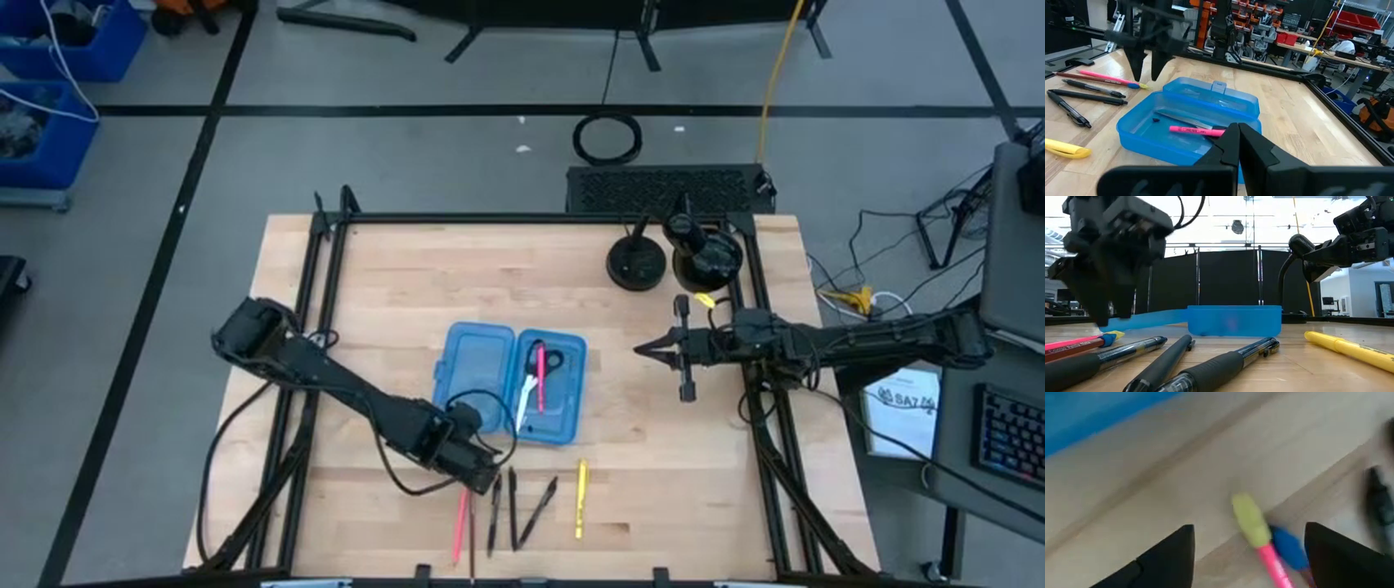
Is the pink pen seen at (1269, 566) located on the left relative to the gripper in this image? No
I'm the arm. In my wrist camera, how far is the pink pen seen at (1269, 566) above or below where I'm pointing? (in centimetres) No need to be exact. Down: 2 centimetres
Tell me how far into the scene the pink pen seen at (1269, 566) sits, measured from the camera. (in centimetres) No need to be exact. 12 centimetres
